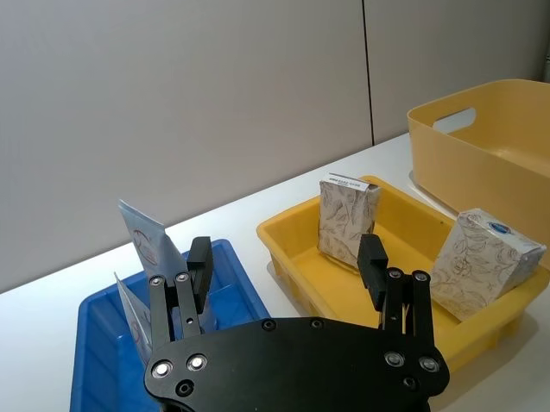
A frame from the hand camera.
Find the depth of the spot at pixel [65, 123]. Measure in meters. ~0.443 m
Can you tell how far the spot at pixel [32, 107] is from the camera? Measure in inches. ~16.5 in
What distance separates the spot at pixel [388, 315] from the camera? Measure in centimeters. ~14.4 cm
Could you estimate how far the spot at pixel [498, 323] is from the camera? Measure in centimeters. ~27.2 cm
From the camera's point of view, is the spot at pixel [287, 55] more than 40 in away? No
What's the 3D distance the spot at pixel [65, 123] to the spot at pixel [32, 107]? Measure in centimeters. ~3.9 cm
